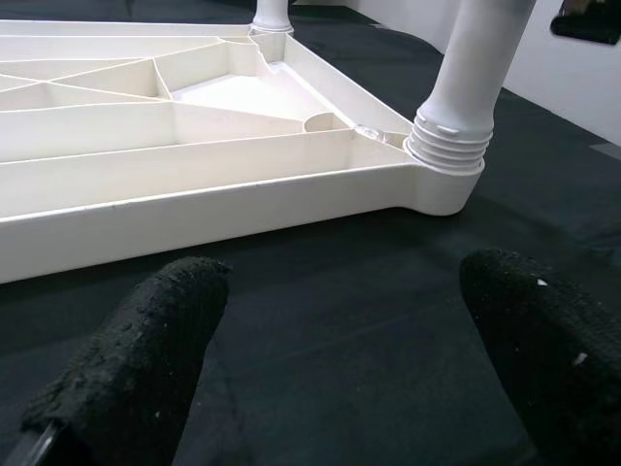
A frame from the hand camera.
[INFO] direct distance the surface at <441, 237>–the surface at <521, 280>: 17.0 centimeters
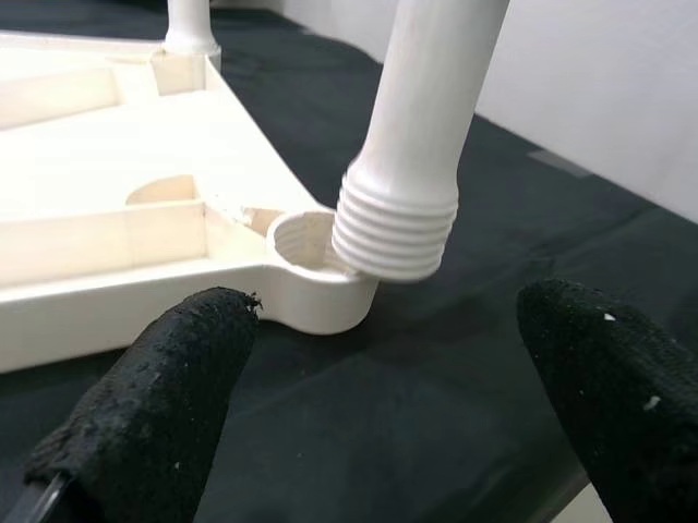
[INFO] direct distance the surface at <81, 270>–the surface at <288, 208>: 9.5 centimeters
